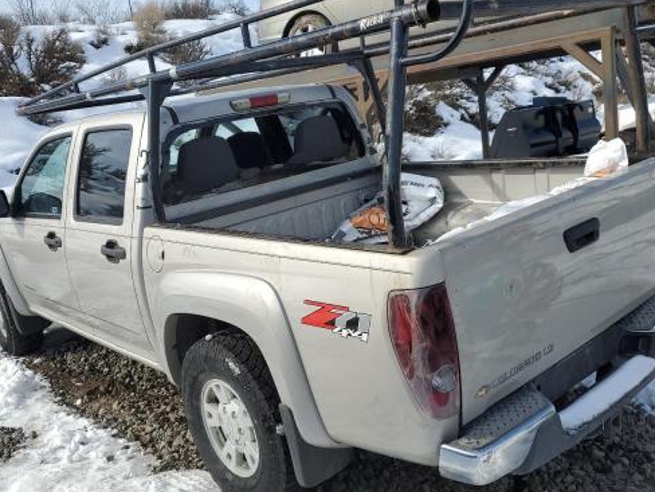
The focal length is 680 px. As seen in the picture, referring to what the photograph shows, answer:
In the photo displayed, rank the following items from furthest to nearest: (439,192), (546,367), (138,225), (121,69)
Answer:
(121,69) > (439,192) > (138,225) > (546,367)

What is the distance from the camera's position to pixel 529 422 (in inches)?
89.0

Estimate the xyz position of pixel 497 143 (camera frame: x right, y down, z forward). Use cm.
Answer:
(187, -113, 761)

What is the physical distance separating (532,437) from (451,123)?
540 inches

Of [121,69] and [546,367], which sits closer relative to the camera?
[546,367]

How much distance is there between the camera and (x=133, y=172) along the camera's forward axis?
338 cm

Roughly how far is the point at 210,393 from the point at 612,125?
13.8 ft

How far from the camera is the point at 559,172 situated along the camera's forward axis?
12.1 feet

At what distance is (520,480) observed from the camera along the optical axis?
3.02 meters

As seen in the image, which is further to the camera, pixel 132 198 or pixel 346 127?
pixel 346 127

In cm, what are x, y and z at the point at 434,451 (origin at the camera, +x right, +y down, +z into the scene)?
(35, 68, 223)

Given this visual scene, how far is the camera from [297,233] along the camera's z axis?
3929mm

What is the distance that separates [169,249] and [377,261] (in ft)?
4.15

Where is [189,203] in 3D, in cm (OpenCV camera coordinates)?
(-71, -22, 350)

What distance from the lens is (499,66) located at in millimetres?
8559

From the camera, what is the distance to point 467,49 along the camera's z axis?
21.4 feet

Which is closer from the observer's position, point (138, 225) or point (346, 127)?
point (138, 225)

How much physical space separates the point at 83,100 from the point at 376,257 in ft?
7.90

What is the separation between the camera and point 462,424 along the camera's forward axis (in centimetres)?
227

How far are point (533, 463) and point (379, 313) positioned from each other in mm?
753

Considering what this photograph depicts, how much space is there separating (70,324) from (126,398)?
2.04 ft

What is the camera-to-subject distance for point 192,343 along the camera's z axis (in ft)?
10.6

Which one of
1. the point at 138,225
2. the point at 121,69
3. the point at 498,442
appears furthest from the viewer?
the point at 121,69
